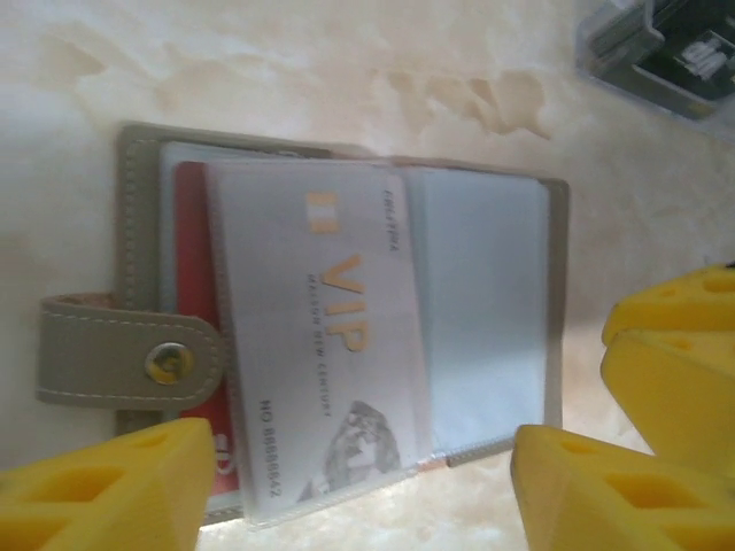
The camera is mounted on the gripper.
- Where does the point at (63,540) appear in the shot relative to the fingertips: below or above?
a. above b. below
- b
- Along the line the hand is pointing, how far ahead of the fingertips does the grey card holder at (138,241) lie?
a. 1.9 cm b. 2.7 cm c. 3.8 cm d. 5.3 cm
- c
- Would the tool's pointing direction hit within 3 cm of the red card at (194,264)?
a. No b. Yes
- a
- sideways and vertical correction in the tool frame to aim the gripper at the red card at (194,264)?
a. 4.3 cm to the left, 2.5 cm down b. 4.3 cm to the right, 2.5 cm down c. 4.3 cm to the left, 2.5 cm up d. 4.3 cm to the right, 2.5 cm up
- c
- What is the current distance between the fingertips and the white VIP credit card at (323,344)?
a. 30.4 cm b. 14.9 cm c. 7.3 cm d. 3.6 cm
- d
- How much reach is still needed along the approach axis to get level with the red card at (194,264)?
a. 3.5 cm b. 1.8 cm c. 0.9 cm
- a
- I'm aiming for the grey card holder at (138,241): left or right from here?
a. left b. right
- a
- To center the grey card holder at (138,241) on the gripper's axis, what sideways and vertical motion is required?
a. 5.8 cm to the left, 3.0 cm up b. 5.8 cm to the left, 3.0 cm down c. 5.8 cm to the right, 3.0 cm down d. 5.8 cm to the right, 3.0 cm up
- a
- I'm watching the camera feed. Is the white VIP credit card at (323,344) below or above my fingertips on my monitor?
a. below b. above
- b
